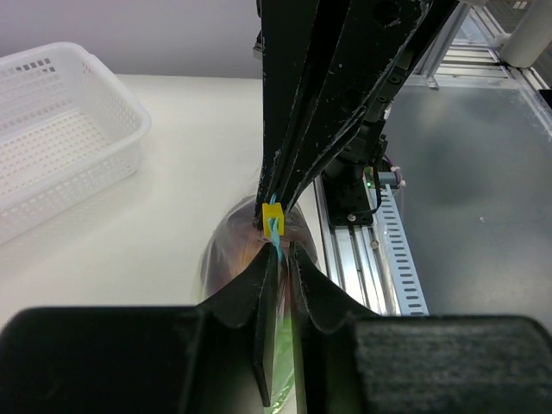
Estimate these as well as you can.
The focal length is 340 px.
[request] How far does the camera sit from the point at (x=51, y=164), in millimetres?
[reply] Roughly 524 millimetres from the viewpoint.
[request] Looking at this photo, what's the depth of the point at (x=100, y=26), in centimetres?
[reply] Depth: 61.8 centimetres.
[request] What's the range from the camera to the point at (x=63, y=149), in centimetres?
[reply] The point at (x=63, y=149) sits about 54.1 centimetres away.
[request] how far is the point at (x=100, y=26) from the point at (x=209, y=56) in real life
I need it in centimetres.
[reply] That's roughly 20.2 centimetres.
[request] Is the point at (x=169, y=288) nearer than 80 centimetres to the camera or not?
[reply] yes
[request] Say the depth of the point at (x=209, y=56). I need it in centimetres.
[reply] About 68.3 centimetres.
